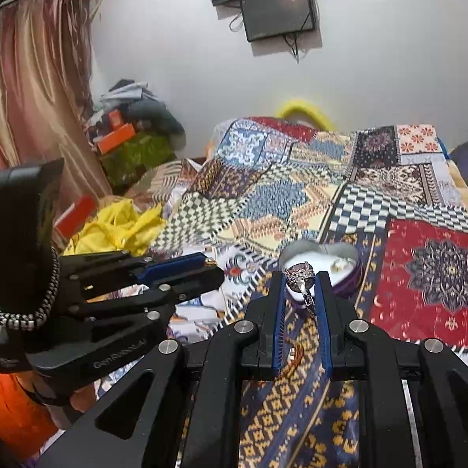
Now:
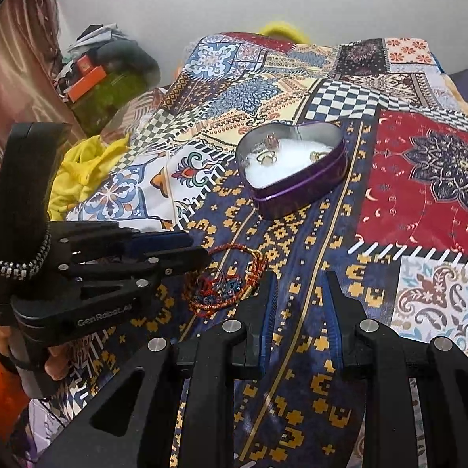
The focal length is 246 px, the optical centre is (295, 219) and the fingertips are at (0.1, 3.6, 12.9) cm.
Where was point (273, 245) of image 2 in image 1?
[307, 338]
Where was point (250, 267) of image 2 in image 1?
[291, 352]
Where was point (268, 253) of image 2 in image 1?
[304, 343]
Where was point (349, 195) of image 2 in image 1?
[362, 302]
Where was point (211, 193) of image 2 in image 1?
[256, 292]
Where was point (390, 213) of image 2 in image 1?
[390, 316]
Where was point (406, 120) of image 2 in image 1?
[410, 230]
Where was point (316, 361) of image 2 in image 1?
[336, 412]
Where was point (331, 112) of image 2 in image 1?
[350, 224]
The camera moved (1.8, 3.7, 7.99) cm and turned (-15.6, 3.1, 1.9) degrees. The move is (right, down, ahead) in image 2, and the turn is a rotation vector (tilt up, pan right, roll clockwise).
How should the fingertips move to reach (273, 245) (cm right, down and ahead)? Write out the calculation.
In image 1: (307, 338)
Lens distortion: significant, but it mostly cancels in the depth
Corrected for the turn = (307, 338) rotated by (15.6, -3.1, -1.9) degrees = (296, 263)
Shift in x = 296 - 273 = 23 px
Pixels from centre = 296 - 295 = 1 px
Depth = (focal length * move right - pixels from centre * move ahead) / shift = (246 * 1.8 - 1 * 7.99) / 23 = (442.8 - 7.99) / 23 = 434.81 / 23 = 18.9 cm
Right of the camera = (x - centre x) * depth / focal length = (273 - 295) * 18.9 / 246 = -1.7 cm
Down from the camera = (y - centre y) * depth / focal length = (245 - 219) * 18.9 / 246 = 2.0 cm
Offset = (right, down, depth) - fingertips = (-1.7, 2.0, 18.9) - (0.1, 3.6, 12.9) = (-1.8, -1.6, 6.0) cm
Would closing now pinch that exact spot? no
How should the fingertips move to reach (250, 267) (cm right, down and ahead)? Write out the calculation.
In image 1: (291, 352)
Lens distortion: significant, but it mostly cancels in the depth
Corrected for the turn = (291, 352) rotated by (15.6, -3.1, -1.9) degrees = (282, 275)
Shift in x = 282 - 250 = 32 px
Pixels from centre = 282 - 295 = -13 px
Depth = (focal length * move right - pixels from centre * move ahead) / shift = (246 * 1.8 - (-13) * 7.99) / 32 = (442.8 - (-103.87)) / 32 = 546.67 / 32 = 17.1 cm
Right of the camera: about -3.3 cm
Down from the camera: about 3.4 cm
Offset = (right, down, depth) - fingertips = (-3.3, 3.4, 17.1) - (0.1, 3.6, 12.9) = (-3.4, -0.2, 4.2) cm
Would closing now pinch that exact spot? no
